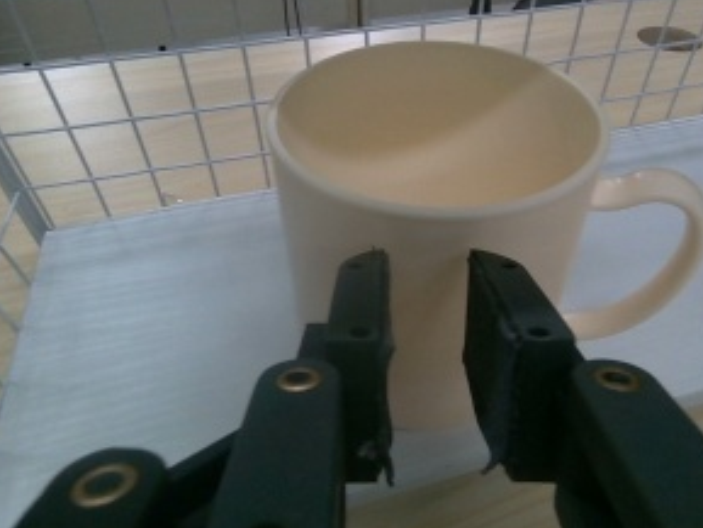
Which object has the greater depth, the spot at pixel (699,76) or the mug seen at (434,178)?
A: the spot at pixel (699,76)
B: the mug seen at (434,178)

A

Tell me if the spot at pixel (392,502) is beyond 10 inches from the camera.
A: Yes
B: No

B

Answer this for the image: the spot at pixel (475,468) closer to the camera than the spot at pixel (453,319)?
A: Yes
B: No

B

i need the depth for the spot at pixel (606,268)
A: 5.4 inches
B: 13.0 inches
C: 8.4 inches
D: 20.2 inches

C

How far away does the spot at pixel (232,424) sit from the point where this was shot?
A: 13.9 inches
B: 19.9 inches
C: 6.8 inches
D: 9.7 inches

C

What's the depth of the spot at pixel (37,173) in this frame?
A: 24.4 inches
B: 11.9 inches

B

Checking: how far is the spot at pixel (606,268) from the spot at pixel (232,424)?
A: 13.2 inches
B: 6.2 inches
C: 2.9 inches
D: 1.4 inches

B

